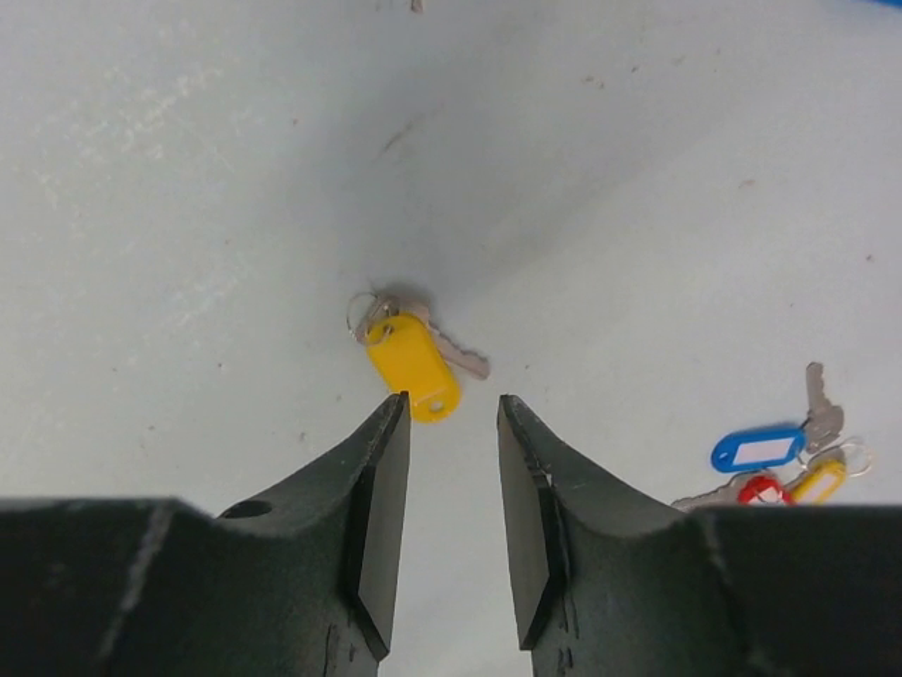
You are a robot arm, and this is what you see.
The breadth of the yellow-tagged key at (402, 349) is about 2.0 centimetres.
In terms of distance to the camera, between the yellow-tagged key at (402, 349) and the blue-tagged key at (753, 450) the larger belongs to the blue-tagged key.
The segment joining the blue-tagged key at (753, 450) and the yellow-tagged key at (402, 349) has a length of 18.2 centimetres.
